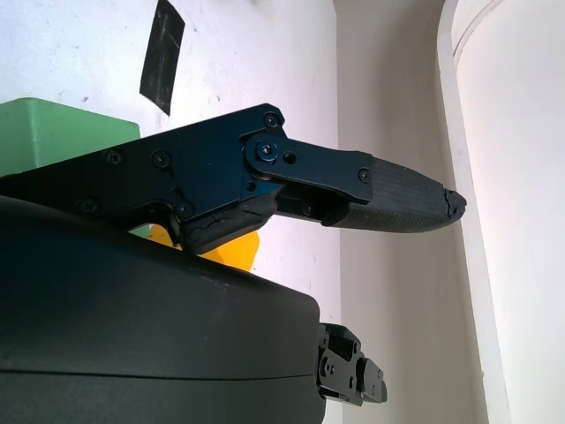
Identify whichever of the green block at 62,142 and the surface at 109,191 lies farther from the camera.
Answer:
The green block at 62,142.
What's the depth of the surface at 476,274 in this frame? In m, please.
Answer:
0.742 m.
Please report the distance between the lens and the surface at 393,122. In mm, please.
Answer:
1115 mm.
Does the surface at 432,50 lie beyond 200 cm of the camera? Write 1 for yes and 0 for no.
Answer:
0
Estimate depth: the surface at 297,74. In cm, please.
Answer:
57.5 cm.
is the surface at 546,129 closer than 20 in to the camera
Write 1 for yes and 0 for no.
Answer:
0
